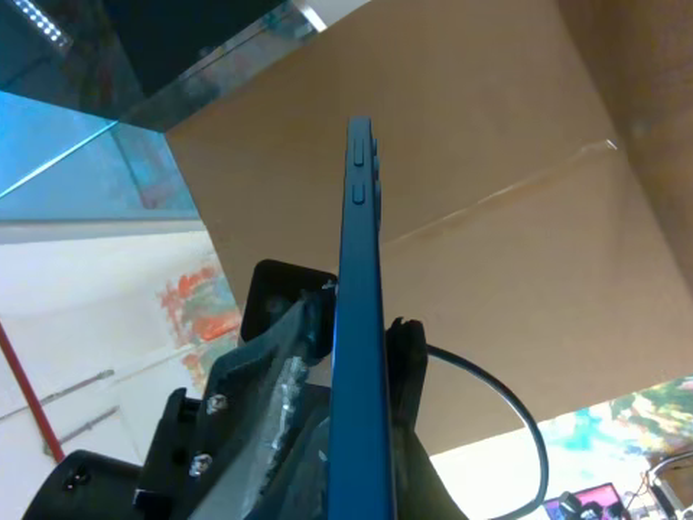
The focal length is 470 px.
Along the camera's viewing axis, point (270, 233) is 88.1 centimetres out.
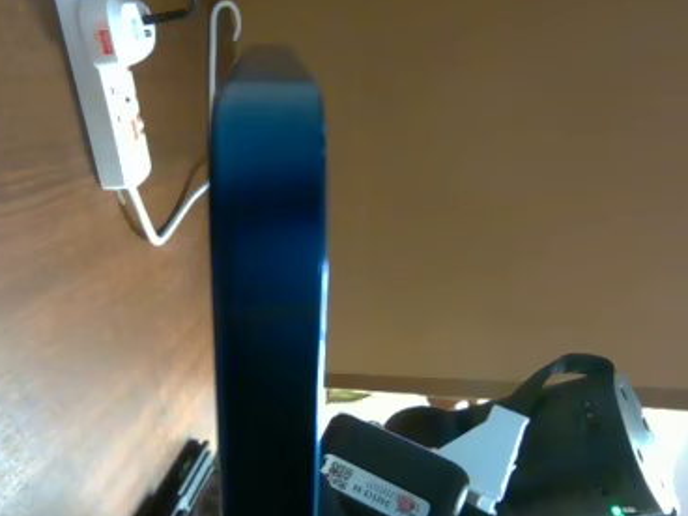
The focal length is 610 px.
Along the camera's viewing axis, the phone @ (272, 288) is 5.5 centimetres out.
